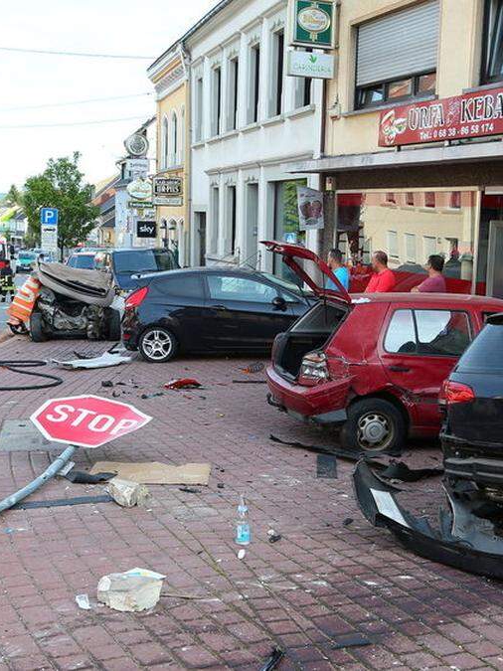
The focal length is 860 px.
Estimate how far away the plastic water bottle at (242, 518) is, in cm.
539.1
